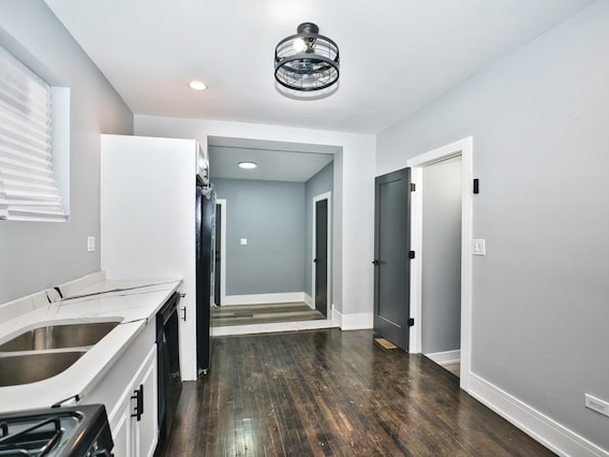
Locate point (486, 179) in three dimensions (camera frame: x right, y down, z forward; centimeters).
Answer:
(142, -38, 238)

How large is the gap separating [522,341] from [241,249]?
4790 millimetres

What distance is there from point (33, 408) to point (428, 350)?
3.44 m

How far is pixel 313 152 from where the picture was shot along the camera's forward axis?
14.2ft

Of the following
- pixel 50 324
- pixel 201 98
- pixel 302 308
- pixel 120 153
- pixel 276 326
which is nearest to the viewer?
pixel 50 324

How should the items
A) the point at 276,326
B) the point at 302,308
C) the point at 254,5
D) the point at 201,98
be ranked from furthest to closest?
1. the point at 302,308
2. the point at 276,326
3. the point at 201,98
4. the point at 254,5

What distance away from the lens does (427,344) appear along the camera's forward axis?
337cm

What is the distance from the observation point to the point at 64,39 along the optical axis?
1.94m

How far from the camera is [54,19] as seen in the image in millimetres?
1820

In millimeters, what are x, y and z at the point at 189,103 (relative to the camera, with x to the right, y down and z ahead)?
(-1170, -1267, 3067)

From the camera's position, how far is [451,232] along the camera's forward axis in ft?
11.3

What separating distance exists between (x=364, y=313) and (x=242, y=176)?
11.0 ft

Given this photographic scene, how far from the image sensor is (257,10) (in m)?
1.78

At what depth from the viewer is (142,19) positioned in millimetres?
1864

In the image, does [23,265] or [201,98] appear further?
[201,98]

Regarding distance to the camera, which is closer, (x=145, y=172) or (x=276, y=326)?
(x=145, y=172)

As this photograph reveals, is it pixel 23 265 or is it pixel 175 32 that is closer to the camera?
pixel 23 265

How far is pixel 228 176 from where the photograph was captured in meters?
5.76

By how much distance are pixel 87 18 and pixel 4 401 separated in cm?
211

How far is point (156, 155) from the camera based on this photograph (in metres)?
2.54

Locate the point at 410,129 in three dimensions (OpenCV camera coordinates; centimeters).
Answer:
(117, -110, 337)

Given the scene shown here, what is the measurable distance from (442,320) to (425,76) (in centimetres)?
253

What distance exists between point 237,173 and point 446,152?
12.2ft
